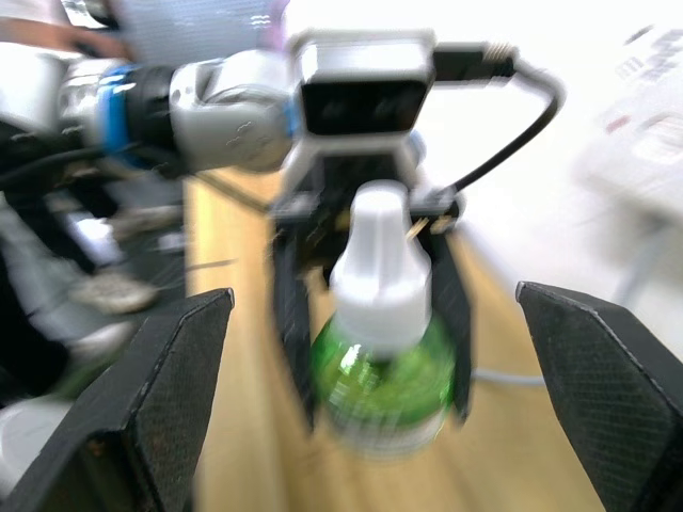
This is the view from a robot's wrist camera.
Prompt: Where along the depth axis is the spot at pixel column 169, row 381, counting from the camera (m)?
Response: roughly 0.067 m

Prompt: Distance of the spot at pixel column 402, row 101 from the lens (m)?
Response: roughly 0.140 m

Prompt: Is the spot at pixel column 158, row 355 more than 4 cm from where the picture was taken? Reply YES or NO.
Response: YES

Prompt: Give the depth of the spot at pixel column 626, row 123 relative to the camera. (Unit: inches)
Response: roughly 8.2 in

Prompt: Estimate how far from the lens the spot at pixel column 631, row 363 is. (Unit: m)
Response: roughly 0.064 m

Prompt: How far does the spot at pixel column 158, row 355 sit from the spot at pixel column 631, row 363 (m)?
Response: roughly 0.075 m

